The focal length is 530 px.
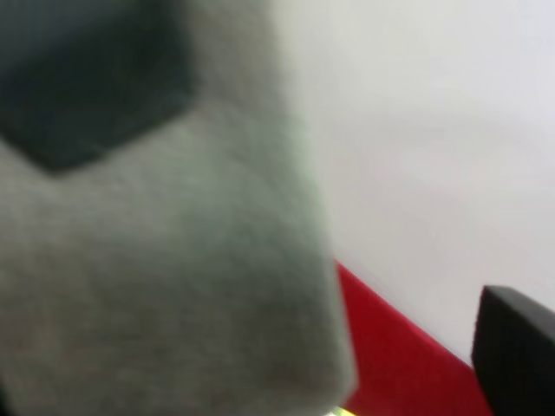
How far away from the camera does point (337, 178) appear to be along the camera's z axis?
1.209 feet

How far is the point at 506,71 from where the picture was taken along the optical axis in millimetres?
334

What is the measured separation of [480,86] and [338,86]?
89 mm

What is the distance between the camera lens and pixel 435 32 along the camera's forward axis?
33.7 cm

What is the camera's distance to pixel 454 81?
13.38 inches

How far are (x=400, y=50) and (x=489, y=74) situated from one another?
2.28 inches

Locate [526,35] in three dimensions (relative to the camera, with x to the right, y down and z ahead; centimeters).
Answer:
(15.0, -11.3, 33.0)

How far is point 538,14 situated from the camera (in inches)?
12.95

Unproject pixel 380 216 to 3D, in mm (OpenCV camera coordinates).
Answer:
(68, -2, 375)

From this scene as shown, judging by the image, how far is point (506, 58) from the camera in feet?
1.09

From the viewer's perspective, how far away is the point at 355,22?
0.33 meters

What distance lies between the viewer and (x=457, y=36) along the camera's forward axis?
1.107ft

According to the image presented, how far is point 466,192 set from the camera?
362mm

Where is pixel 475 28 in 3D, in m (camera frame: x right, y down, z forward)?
(0.120, -0.119, 0.335)
